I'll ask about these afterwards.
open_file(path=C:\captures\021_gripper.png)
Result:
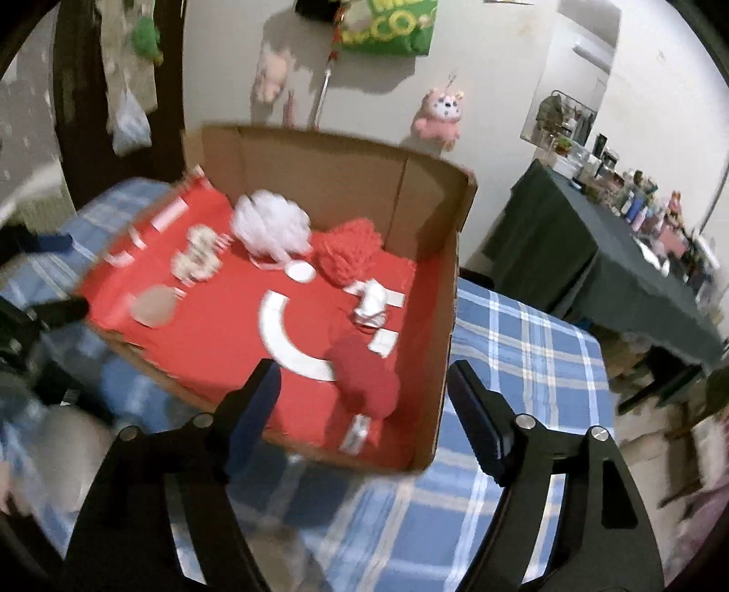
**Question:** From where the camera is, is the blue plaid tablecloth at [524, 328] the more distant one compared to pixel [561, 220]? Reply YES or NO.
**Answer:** NO

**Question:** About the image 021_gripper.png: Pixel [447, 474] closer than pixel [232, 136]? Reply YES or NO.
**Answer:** YES

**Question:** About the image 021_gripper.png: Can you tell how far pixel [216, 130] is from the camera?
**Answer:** Roughly 29 cm

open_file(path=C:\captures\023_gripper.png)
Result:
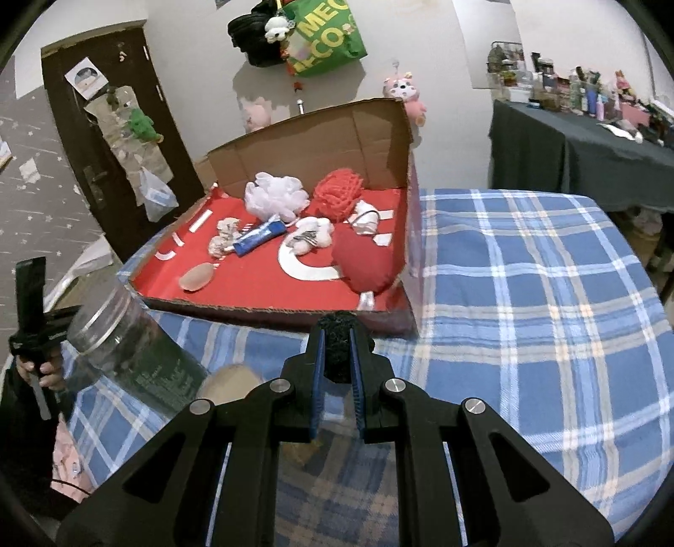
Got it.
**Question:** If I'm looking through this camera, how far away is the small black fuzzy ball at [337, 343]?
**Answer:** Roughly 12 cm

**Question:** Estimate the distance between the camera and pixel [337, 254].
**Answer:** Roughly 24 cm

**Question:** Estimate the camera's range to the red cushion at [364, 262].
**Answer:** Roughly 22 cm

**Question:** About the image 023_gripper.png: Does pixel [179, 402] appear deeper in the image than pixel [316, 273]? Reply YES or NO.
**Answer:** NO

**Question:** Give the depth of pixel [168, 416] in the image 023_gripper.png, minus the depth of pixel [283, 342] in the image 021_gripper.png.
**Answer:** -11 cm

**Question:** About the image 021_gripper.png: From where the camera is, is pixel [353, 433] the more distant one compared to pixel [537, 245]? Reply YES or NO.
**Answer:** NO

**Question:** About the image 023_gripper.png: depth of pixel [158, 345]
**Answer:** Roughly 13 cm

